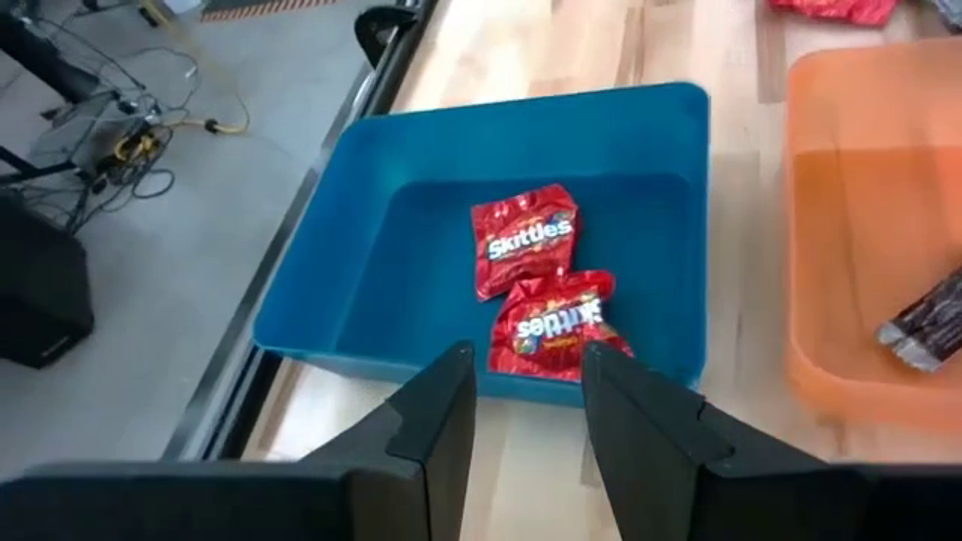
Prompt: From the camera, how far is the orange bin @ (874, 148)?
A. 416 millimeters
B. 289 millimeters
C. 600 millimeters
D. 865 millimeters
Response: B. 289 millimeters

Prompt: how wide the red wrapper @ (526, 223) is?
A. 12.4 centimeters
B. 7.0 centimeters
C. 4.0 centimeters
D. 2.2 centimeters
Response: B. 7.0 centimeters

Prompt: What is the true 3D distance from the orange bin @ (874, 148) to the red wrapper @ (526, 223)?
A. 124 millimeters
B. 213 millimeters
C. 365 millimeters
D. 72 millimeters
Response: B. 213 millimeters

